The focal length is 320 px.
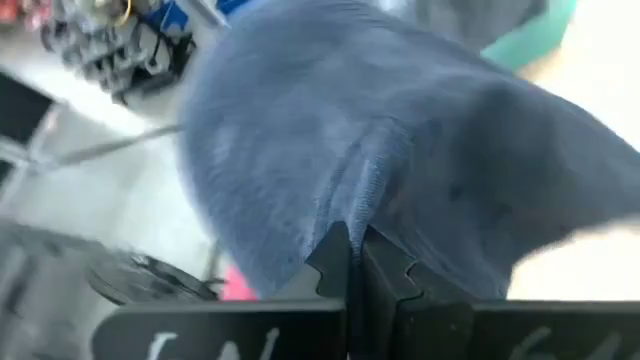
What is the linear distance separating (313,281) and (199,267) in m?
1.901

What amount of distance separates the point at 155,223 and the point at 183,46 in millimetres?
1671

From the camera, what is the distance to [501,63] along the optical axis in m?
0.371

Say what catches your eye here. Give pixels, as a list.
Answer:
- hat (401, 150)

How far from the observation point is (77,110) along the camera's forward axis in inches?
151.26

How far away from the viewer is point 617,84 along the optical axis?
328 mm

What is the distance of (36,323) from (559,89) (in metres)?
3.045

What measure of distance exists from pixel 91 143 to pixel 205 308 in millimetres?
3999

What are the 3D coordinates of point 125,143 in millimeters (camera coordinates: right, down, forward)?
(-1767, -357, 2877)

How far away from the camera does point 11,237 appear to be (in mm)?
2084

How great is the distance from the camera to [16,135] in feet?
12.089

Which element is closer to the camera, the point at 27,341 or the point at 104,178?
the point at 27,341

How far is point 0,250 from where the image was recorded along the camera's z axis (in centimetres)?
203.7

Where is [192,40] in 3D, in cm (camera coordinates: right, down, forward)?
(-120.5, -132.1, 297.4)

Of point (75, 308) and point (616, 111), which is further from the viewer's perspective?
point (75, 308)

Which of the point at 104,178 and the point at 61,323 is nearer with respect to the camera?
the point at 61,323

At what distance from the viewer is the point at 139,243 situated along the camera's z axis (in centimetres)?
215.5

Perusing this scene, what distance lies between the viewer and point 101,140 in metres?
3.168
